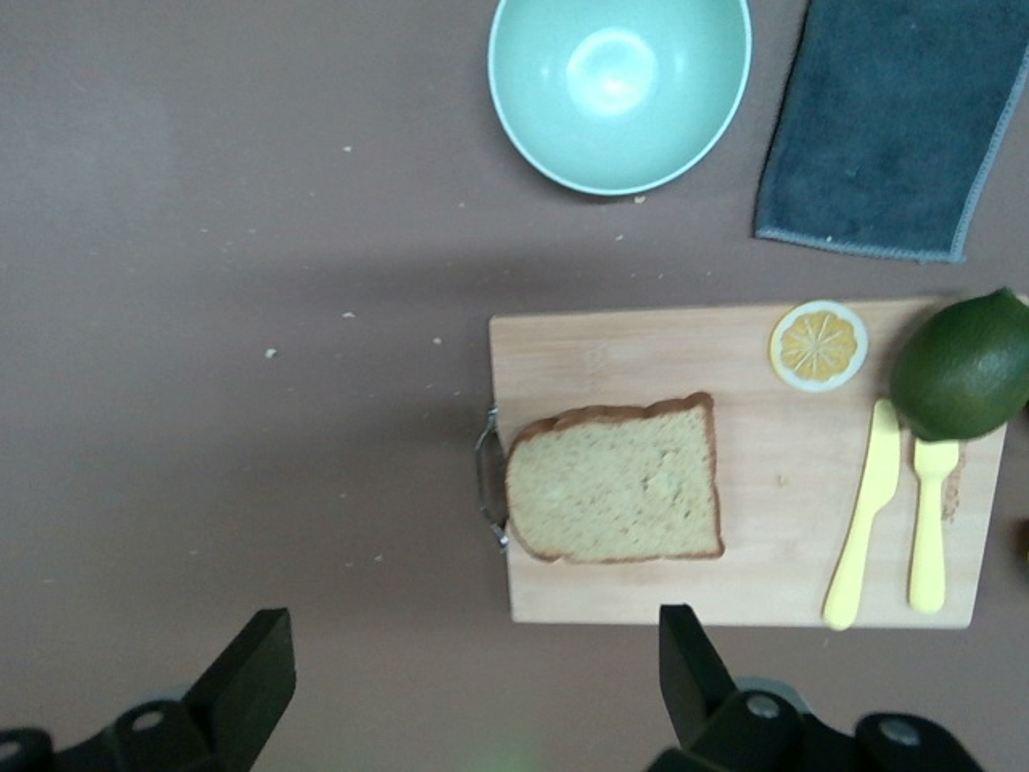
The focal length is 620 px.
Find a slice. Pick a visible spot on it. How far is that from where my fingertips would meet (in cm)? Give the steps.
Where the fingertips would meet: at (476, 614), depth ≈ 16.4 cm
Slice: at (608, 483), depth ≈ 41.3 cm
Forward = object depth − fingertip depth = 41.3 − 16.4 = 24.9 cm
Right of the fingertips ≈ 7.1 cm
Down from the fingertips ≈ 0.3 cm
Distance = √(forward² + right² + down²) = √(24.9² + 7.1² + 0.3²) = 25.9 cm
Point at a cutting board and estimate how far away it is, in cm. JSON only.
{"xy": [791, 446], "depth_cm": 41.1}
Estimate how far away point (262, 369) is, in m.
0.447
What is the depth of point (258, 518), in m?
0.487
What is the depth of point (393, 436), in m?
0.453
